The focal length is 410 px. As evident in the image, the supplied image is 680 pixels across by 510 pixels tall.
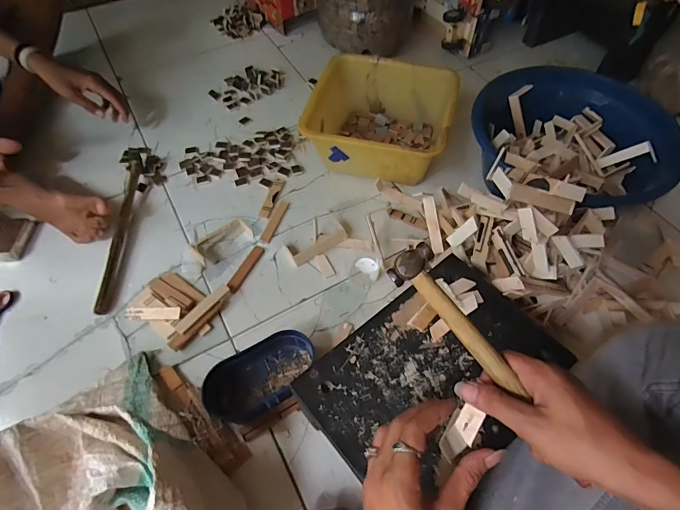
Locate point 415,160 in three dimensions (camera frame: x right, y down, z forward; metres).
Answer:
(0.134, -0.164, 0.701)

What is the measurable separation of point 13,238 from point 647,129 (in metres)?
1.116

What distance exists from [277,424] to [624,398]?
421mm

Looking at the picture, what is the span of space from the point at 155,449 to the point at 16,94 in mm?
877

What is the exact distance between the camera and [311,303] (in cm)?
67.4

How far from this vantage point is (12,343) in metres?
0.660

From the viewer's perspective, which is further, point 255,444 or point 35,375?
point 35,375

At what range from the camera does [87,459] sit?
1.458 feet

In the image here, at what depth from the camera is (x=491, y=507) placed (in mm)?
404

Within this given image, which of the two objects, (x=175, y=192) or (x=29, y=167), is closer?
(x=175, y=192)

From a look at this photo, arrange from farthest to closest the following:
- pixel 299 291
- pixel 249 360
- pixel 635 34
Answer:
1. pixel 635 34
2. pixel 299 291
3. pixel 249 360

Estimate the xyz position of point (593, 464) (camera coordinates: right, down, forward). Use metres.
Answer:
(0.179, 0.148, 0.274)

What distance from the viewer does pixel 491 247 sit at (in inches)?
22.71

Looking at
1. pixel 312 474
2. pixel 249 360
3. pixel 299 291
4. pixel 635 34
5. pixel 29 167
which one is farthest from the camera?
pixel 29 167

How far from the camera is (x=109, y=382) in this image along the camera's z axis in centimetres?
59.8

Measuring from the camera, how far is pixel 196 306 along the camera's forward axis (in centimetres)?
66.9

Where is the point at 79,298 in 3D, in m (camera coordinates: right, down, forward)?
(-0.420, 0.071, 0.699)

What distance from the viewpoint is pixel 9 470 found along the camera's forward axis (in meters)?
0.440

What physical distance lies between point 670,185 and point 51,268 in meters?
1.034

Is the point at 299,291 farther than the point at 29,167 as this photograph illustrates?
No

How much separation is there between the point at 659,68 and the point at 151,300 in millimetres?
1100

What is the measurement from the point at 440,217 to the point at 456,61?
0.557m

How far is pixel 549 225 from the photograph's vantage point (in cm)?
51.6
